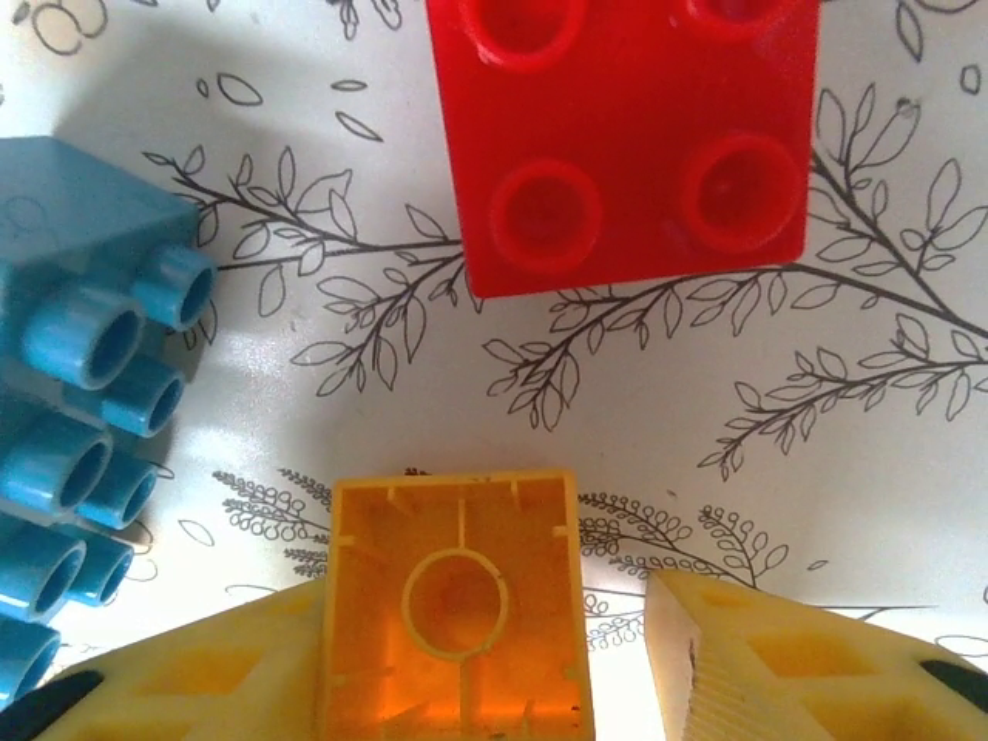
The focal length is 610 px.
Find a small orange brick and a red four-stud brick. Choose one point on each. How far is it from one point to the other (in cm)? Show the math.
Small orange brick: pixel (453, 610), depth ≈ 8.0 cm
Red four-stud brick: pixel (625, 139), depth ≈ 5.0 cm
Gap across the image ≈ 5.4 cm
Depth gap = 8.0 - 5.0 = 3.0 cm
Straight-line distance = √(gap across the image² + depth gap²) = √(5.4² + 3.0²) = 6.2 cm
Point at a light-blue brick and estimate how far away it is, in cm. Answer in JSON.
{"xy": [77, 417], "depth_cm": 6.6}
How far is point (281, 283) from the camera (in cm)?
7.7
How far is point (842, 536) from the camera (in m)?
0.09
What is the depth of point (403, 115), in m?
0.07
